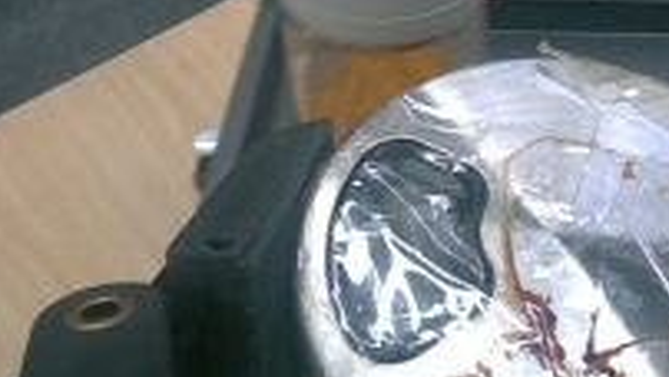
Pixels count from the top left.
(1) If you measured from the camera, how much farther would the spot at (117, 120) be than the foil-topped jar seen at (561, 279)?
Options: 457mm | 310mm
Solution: 457mm
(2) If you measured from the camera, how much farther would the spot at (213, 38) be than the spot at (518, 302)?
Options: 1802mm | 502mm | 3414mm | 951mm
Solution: 502mm
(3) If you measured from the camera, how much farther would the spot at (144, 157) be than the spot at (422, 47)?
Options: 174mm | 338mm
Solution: 338mm
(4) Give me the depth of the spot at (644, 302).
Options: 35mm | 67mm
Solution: 67mm
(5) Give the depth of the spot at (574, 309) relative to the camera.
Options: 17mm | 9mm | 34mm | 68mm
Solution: 68mm
